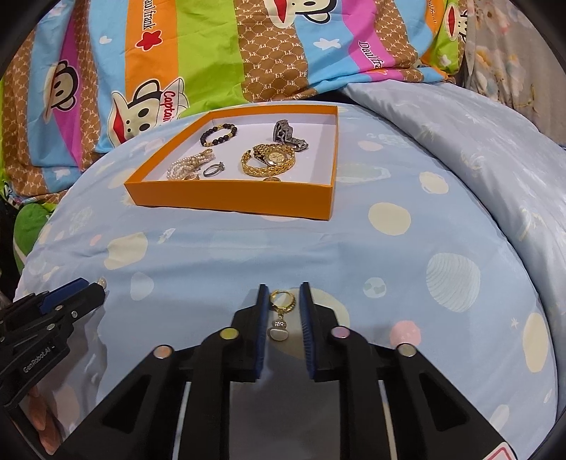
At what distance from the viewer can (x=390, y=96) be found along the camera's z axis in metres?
0.296

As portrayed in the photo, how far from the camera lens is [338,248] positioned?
5.66 inches

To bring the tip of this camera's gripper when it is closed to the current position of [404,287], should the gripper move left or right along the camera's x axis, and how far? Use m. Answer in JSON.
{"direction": "right", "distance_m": 0.074}

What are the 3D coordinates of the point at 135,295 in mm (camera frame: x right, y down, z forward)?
(-111, 43, 132)

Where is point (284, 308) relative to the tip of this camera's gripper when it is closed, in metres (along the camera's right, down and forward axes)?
(-0.001, 0.003, -0.008)

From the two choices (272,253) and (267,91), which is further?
(267,91)

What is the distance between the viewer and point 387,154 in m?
0.224

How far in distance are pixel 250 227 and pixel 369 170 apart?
0.132 meters

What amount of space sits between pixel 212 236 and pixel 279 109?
9.28 inches

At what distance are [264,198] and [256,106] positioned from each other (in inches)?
8.66

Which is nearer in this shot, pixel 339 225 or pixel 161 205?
pixel 339 225

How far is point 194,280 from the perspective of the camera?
0.137m

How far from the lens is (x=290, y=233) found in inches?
6.12

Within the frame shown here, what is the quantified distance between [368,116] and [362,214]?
0.256 metres

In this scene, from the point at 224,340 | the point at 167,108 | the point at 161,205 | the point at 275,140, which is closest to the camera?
the point at 224,340

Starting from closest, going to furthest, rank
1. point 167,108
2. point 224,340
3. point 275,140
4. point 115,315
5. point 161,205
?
point 224,340 < point 115,315 < point 161,205 < point 275,140 < point 167,108

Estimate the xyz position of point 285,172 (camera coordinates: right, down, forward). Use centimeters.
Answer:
(0.1, -6.5, 21.0)

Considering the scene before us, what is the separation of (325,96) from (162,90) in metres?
0.367

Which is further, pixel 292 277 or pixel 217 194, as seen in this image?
pixel 217 194

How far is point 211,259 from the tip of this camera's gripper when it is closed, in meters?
0.059

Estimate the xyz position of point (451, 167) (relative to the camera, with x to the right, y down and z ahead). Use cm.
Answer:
(19.7, -8.4, 19.3)

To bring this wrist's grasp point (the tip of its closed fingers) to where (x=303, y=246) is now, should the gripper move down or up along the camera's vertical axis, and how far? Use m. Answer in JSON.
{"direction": "up", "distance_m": 0.031}

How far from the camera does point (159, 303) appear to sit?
12.8 centimetres

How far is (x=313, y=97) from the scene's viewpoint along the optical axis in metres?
0.398

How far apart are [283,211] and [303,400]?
0.418 feet

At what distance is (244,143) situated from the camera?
26.6 centimetres

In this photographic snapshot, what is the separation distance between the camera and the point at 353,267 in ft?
0.438
